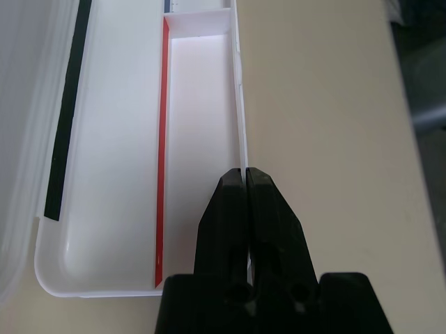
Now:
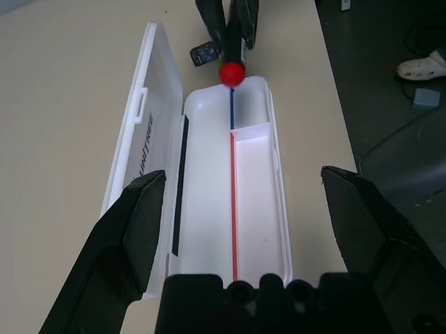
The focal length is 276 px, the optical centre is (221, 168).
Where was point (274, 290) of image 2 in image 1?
on the gripper
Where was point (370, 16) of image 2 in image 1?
out of view
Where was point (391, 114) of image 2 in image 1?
hidden
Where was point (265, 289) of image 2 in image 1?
on the gripper
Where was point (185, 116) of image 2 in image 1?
out of view
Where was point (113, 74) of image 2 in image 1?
out of view
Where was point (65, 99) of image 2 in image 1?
out of view
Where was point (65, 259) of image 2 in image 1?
out of view
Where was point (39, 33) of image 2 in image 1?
out of view
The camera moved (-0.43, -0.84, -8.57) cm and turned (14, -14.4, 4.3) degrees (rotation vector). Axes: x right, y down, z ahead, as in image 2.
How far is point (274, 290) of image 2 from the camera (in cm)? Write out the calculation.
Same point in image 1: it moves with the camera, so can't triangulate
Estimated depth ≈ 6.2 cm
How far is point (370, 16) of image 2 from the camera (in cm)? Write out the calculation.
Same point in image 1: out of view, so can't triangulate
Estimated depth ≈ 132.9 cm
